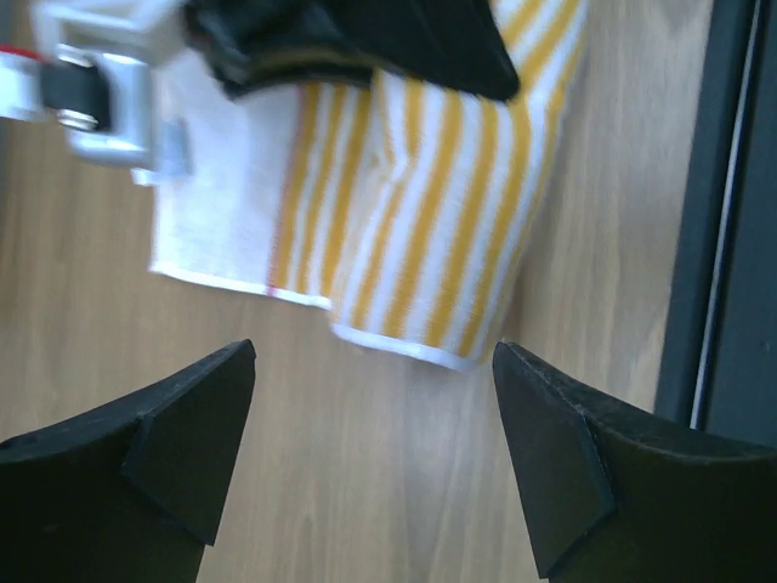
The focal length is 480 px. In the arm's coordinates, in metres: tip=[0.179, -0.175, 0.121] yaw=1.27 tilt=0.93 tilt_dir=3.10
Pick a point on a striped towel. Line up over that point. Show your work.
Striped towel: pixel (379, 207)
Where the gripper would land: (413, 338)
Error right in the picture ≈ -0.016 m
Error up in the picture ≈ 0.055 m
Picture right, in the arm's axes = (cos(yaw), sin(yaw)) = (cos(1.27), sin(1.27)) = (0.296, 0.955)
Picture up, in the arm's axes = (-sin(yaw), cos(yaw)) = (-0.955, 0.296)
Move = error right · picture right + error up · picture up = -0.016 · (0.296, 0.955) + 0.055 · (-0.955, 0.296) = (-0.057, 0.001) m
Goal = tip + move = (0.179, -0.175) + (-0.057, 0.001) = (0.122, -0.174) m
Distance to move = √((-0.057)² + 0.001²) = 0.057 m
Lined up to begin with (within 0.02 m)? 0.057 ≥ 0.02, so no
